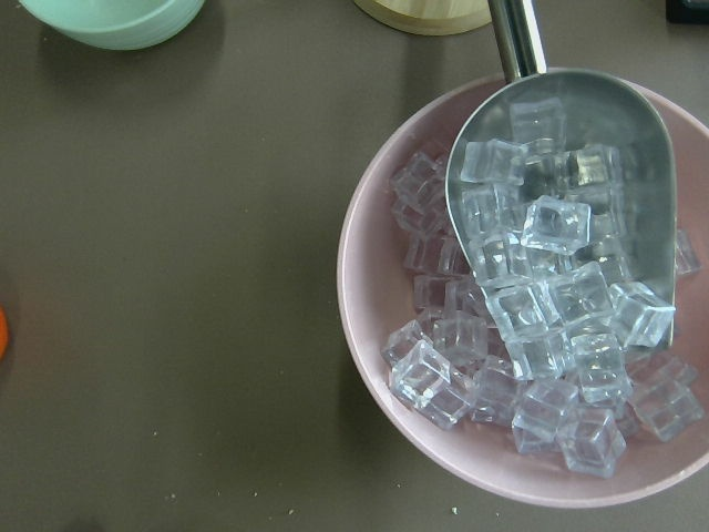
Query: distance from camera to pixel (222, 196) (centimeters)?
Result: 34.9cm
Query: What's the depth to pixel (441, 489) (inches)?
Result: 12.2in
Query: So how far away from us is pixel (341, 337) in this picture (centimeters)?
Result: 32.9cm
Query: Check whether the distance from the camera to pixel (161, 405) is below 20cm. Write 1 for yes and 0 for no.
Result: 0
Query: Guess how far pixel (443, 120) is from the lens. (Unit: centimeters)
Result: 25.6cm
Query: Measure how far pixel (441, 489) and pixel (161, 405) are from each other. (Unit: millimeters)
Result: 183mm
